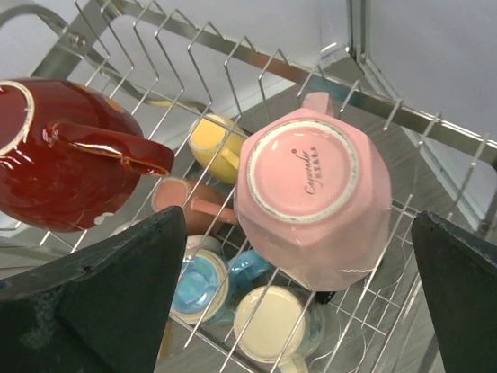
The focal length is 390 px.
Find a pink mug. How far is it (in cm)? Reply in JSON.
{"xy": [314, 190], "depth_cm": 16.3}
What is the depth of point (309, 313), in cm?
42.1
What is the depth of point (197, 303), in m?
0.431
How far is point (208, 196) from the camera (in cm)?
51.5
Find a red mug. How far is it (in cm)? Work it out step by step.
Location: (54, 153)
Opposite edges: (3, 211), (103, 96)
Apparent size = sqrt((103 - 3)^2 + (211 - 96)^2) = 152 px
True size: about 10.2 cm
Depth = focal length * true size / apparent size = 390 * 10.2 / 152 = 26.2 cm
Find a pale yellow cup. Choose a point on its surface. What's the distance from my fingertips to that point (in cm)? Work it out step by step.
Where the fingertips would meet: pixel (297, 216), depth: about 14.9 cm
Pale yellow cup: pixel (208, 137), depth: about 51.6 cm
Ahead = object depth - fingertip depth = 51.6 - 14.9 = 36.7 cm
Right of the fingertips: about -12.6 cm
Down from the fingertips: about -6.0 cm
Distance = sqrt(ahead^2 + right^2 + down^2) = sqrt(36.7^2 + (-12.6)^2 + (-6.0)^2) = 39.3 cm
